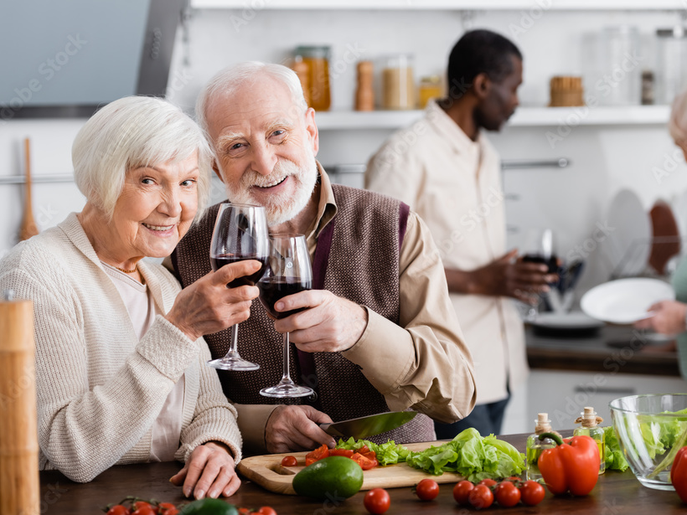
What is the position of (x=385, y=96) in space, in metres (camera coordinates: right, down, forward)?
(0.16, -0.60, 3.41)

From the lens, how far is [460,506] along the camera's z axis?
1.26 metres

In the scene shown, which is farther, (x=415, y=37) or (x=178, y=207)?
(x=415, y=37)

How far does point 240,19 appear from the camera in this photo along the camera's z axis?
3379 millimetres

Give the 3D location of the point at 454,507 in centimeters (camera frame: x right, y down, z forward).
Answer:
(15, 35, 126)

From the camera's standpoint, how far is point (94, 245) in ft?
5.27

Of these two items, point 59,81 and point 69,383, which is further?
point 59,81

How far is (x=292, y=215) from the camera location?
1.78 m

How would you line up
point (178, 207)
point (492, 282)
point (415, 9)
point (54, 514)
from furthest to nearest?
point (415, 9) > point (492, 282) > point (178, 207) > point (54, 514)

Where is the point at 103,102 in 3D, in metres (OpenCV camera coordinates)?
(-0.82, -0.53, 3.14)

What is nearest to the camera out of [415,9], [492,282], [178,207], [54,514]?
[54,514]

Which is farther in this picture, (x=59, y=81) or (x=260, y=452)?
(x=59, y=81)

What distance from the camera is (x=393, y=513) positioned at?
48.9 inches

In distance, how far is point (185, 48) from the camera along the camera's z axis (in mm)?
3326

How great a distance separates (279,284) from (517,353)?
1.89 meters

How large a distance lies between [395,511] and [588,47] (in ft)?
9.57

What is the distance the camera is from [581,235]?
12.5 ft

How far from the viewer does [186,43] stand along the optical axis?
332 cm

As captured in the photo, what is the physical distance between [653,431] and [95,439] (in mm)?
835

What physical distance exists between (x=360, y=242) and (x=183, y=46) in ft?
5.86

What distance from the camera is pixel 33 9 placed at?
289 centimetres

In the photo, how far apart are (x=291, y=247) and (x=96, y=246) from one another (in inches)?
17.5

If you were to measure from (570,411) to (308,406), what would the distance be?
1874 mm
